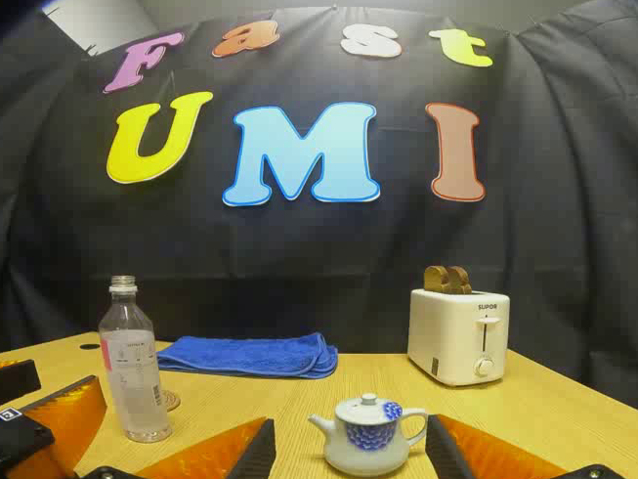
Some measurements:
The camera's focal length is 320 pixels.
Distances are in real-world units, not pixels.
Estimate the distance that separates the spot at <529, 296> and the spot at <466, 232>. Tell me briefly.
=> Around 26.1 centimeters, point to point.
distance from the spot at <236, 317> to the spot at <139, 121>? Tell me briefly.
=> Best guess: 81.5 centimeters.
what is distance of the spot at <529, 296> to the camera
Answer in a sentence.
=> It's about 67.1 centimeters away.
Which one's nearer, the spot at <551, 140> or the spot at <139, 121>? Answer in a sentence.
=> The spot at <551, 140> is nearer the lens.
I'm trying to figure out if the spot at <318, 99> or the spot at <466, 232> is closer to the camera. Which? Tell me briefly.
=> Should be the spot at <466, 232>.
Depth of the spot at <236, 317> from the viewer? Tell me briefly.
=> Looks like 74.8 centimeters.
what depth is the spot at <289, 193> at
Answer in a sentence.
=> The depth is 84.8 centimeters.
